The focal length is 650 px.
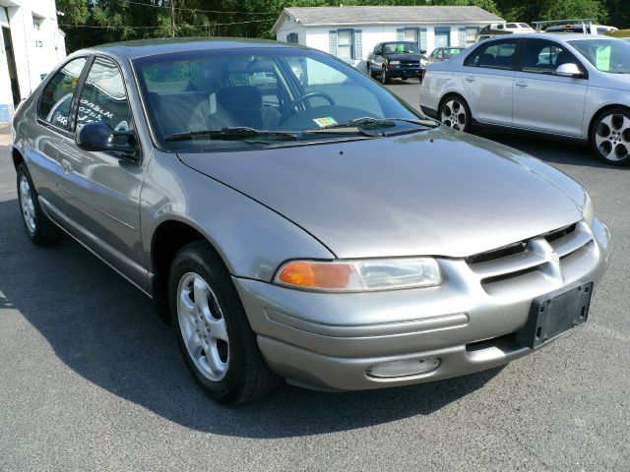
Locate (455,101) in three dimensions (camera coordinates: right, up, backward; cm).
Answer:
(199, 191, -930)

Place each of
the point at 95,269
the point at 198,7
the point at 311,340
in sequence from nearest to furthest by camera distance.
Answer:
the point at 311,340, the point at 95,269, the point at 198,7

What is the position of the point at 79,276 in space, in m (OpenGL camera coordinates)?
(-1.66, -0.29, -4.61)

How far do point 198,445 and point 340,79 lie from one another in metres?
2.39

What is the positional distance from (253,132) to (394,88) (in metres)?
22.4

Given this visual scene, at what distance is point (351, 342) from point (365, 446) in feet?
1.76

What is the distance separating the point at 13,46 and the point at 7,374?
53.4ft

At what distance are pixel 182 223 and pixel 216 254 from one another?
31 centimetres

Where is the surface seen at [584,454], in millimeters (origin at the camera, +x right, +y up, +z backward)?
(1014, -825, -2463)

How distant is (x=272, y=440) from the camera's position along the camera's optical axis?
2635 millimetres

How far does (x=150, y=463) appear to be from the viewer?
2.51m

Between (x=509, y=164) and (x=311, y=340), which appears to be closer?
(x=311, y=340)

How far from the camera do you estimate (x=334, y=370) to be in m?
2.38

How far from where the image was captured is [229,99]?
3467 mm

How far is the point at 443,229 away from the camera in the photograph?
2477 mm

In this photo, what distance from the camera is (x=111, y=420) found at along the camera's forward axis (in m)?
2.80

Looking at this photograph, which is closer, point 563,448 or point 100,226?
point 563,448

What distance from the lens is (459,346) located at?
240cm

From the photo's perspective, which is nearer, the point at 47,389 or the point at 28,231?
the point at 47,389

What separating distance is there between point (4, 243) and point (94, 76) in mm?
2221

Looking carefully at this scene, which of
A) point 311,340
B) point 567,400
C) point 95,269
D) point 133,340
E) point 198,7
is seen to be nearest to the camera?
point 311,340

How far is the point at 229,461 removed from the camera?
251cm

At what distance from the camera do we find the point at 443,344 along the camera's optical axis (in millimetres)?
2375
